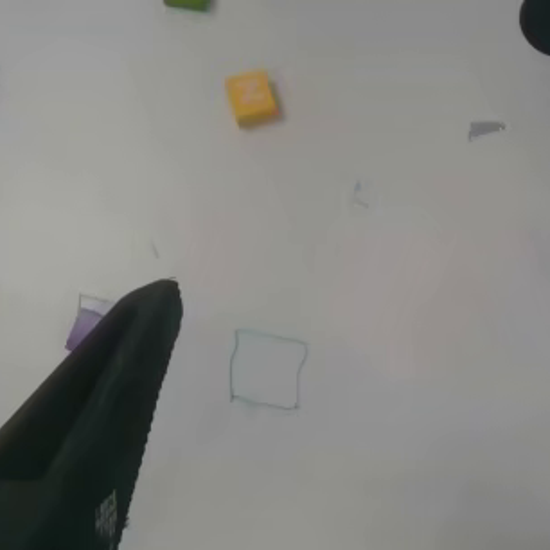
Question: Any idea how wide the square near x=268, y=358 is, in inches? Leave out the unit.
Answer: 1.9

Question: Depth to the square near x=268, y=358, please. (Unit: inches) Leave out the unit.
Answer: 15.9

